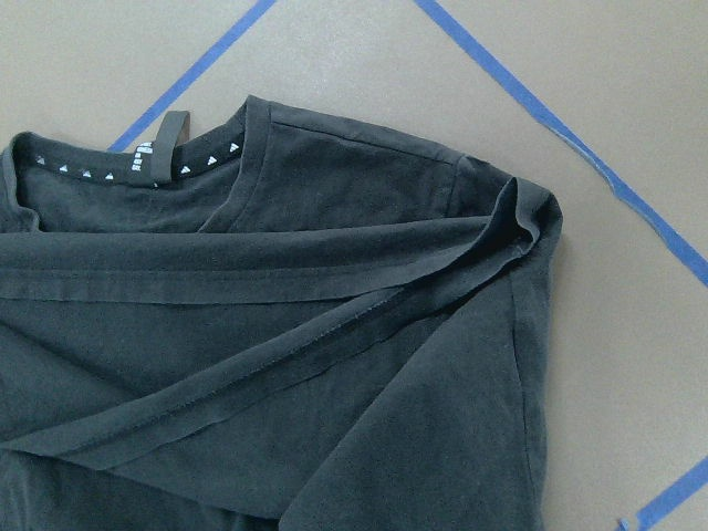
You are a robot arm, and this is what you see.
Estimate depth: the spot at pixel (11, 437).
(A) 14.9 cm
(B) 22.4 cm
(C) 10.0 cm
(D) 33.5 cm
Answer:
(D) 33.5 cm
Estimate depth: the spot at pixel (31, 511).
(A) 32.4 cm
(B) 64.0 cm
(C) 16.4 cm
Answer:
(A) 32.4 cm
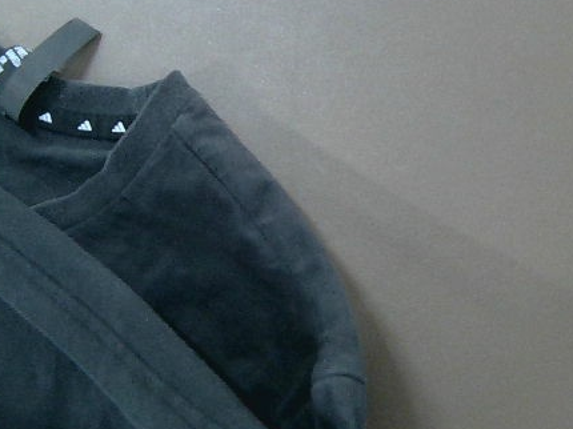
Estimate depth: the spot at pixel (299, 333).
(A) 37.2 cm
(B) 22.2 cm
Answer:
(B) 22.2 cm
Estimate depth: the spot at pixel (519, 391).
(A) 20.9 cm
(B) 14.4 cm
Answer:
(A) 20.9 cm
